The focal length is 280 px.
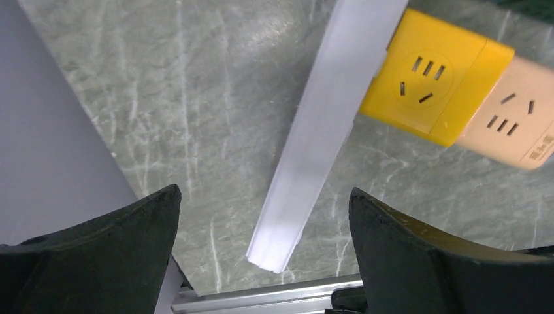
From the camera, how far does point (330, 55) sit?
0.138 meters

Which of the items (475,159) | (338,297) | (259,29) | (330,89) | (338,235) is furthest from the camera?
(338,297)

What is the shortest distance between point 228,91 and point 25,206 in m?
0.184

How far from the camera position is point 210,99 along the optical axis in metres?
0.238

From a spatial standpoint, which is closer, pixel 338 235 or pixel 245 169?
pixel 245 169

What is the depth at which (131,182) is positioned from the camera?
0.285 m

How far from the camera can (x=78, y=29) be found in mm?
226

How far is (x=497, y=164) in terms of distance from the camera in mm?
233

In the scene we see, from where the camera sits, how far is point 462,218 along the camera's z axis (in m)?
0.258

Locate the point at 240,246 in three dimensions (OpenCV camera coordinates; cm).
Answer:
(-3.9, 9.4, 30.5)

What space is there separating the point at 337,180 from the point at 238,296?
0.633ft

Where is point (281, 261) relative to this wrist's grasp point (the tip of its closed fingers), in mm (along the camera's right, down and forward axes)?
(10, 54, 49)

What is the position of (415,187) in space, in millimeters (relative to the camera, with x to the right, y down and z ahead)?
(124, 25, 250)

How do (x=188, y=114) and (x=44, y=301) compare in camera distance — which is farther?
(x=188, y=114)

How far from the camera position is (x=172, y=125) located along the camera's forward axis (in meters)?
0.252

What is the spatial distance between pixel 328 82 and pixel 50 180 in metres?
0.249

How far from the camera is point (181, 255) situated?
321 mm

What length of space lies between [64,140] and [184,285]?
22.2 cm

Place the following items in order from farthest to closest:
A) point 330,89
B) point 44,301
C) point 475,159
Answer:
1. point 475,159
2. point 330,89
3. point 44,301

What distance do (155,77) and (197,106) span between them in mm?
41

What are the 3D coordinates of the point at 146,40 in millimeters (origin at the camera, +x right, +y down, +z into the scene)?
(-103, -94, 223)

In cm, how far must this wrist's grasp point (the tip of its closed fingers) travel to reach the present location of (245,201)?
13.4

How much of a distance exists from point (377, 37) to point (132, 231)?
133 mm

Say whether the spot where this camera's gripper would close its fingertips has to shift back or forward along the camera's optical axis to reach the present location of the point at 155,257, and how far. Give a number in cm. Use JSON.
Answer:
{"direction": "back", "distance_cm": 3.3}

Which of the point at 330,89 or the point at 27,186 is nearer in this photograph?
the point at 330,89

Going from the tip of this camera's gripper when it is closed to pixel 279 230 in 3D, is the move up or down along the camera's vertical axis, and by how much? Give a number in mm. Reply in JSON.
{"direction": "down", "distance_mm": 30}

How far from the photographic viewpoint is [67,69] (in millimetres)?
241
